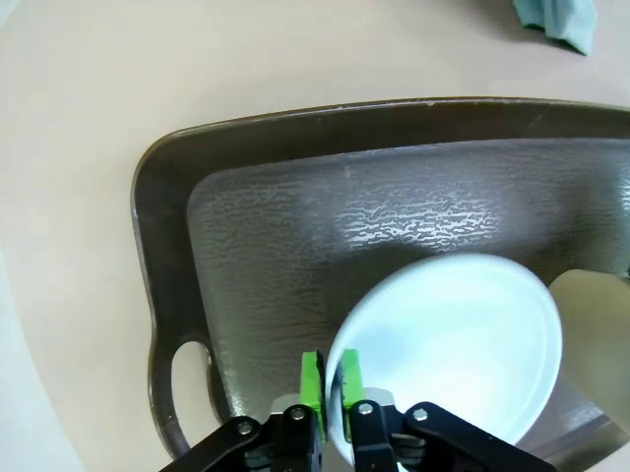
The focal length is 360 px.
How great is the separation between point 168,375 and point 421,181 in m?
0.170

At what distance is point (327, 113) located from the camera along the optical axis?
16.0 centimetres

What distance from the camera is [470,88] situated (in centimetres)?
17.3

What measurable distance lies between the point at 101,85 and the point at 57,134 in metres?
0.035

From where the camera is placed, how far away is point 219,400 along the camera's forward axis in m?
0.184

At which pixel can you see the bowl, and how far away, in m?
(464,343), 0.153 m

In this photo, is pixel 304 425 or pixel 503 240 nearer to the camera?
pixel 304 425

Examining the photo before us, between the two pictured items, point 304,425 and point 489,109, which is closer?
point 304,425

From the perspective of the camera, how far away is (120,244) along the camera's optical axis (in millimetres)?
161

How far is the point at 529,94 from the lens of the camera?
0.179m

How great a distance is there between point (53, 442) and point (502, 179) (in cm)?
33.5

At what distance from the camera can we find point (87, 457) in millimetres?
177

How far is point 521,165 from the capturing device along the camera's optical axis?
18.0 centimetres

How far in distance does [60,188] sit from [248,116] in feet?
0.343

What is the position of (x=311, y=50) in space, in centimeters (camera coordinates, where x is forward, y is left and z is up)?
(16.0, 0.0, 9.6)

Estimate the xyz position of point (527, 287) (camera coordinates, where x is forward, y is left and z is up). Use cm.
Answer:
(13.8, -9.6, -2.0)

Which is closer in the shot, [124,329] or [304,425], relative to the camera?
[304,425]

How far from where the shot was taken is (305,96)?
0.530 feet
